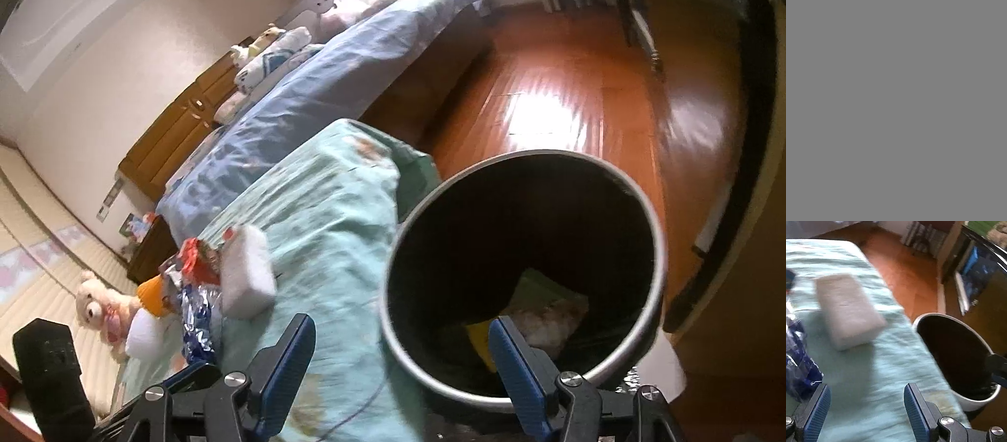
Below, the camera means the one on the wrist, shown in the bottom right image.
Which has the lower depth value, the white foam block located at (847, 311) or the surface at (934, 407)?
the surface at (934, 407)
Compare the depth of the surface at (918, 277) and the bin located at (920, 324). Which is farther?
the surface at (918, 277)
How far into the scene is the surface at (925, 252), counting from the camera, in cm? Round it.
approximately 232 centimeters
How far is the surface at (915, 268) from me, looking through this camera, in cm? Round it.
approximately 177 centimeters
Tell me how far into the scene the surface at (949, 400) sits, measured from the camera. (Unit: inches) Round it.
approximately 7 inches
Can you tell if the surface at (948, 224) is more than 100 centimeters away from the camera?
yes
